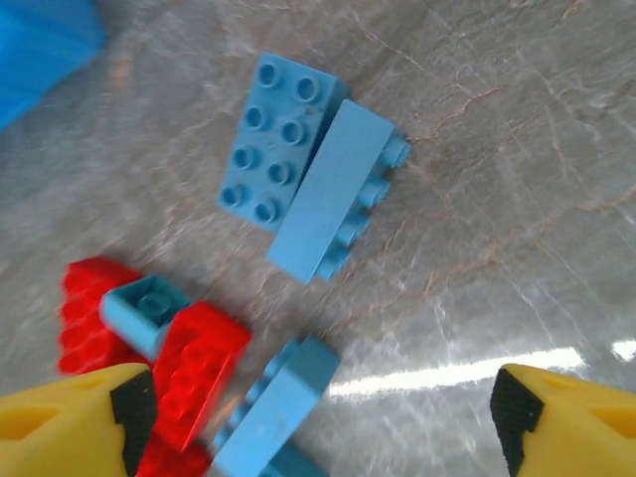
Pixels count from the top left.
[request] If the longer brick at pixel (338, 190) slides right in the image, does the sideways gap between it and the red brick at pixel (200, 369) get smaller? Format: JSON
[reply] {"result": "no"}
[request] For someone opposite the camera, to bring the longer brick at pixel (338, 190) closer to the red brick at pixel (200, 369), should I say move it to your right or left? Format: JSON
[reply] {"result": "right"}
